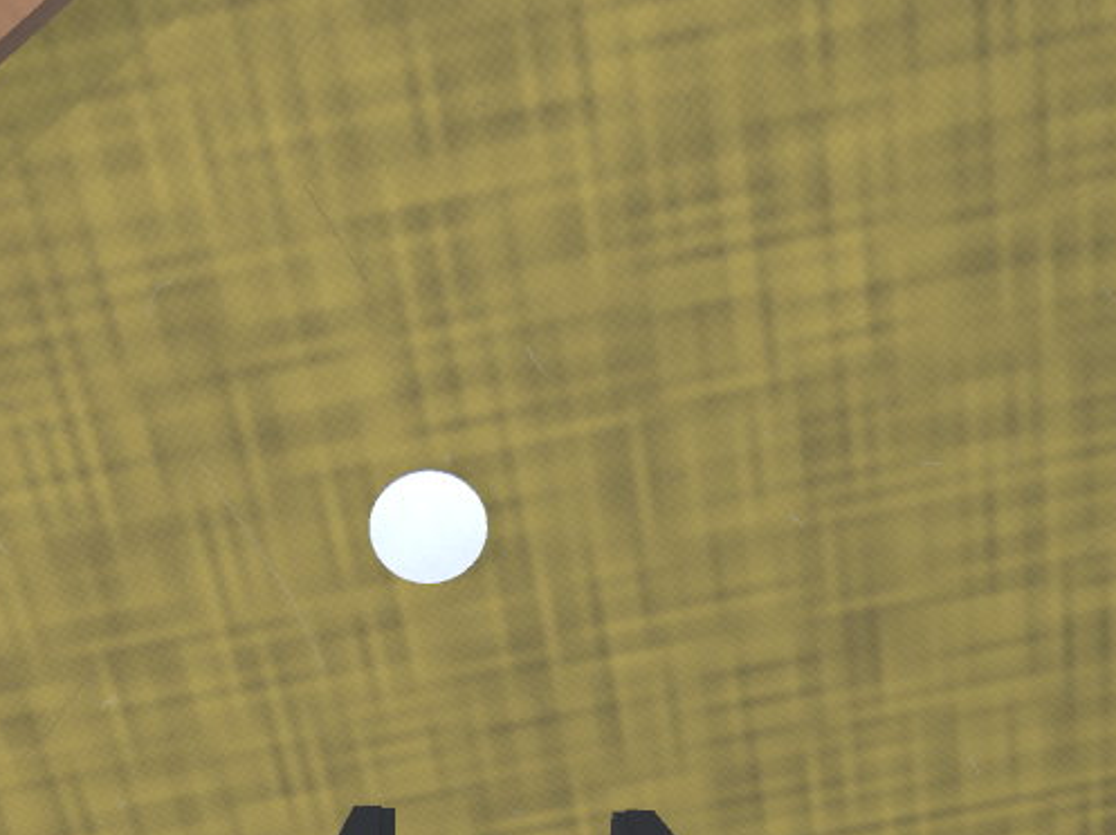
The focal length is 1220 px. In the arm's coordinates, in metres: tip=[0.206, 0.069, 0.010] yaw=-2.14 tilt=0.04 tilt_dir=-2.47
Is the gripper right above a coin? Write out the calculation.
Coin: at (427, 526)
Spot straight below the gripper: (448, 545)
Error right in the picture ≈ -0.005 m
Error up in the picture ≈ 0.004 m
Picture right, in the arm's axes = (cos(yaw), sin(yaw)) = (cos(-2.14), sin(-2.14)) = (-0.539, -0.842)
Picture up, in the arm's axes = (-sin(yaw), cos(yaw)) = (0.842, -0.539)
Move = error right * picture right + error up * picture up = -0.005 * (-0.539, -0.842) + 0.004 * (0.842, -0.539) = (0.006, 0.002) m
Goal = tip + move = (0.206, 0.069) + (0.006, 0.002) = (0.212, 0.071) m
Length of the move = sqrt(0.006^2 + 0.002^2) = 0.006 m
Lined up (within 0.02 m)? 0.006 < 0.02, so yes
